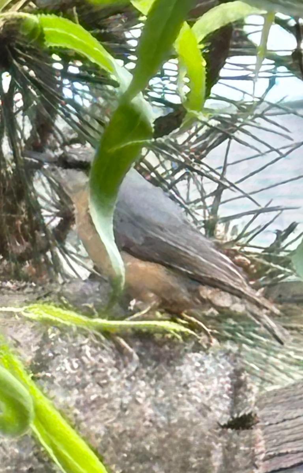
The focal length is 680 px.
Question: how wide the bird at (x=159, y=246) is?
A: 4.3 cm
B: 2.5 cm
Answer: A

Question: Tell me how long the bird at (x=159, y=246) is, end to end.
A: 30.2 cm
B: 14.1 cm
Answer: B

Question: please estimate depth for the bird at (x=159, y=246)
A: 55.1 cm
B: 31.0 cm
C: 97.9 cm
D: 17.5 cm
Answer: B

